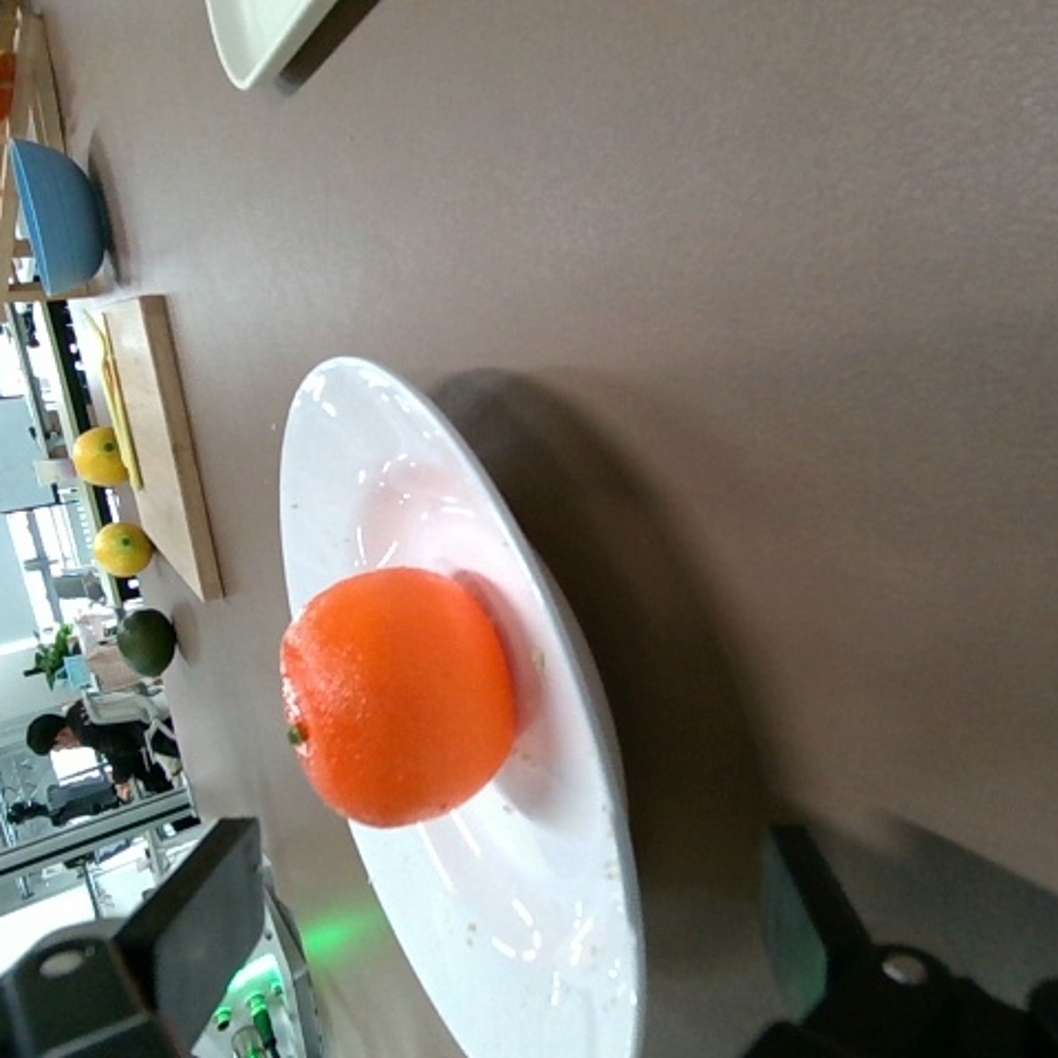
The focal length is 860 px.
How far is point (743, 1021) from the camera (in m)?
0.20
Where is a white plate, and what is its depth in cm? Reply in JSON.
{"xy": [510, 893], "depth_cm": 27.8}
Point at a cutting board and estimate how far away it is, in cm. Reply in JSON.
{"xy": [170, 508], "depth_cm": 71.9}
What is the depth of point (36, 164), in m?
0.74
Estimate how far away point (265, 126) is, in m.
0.35
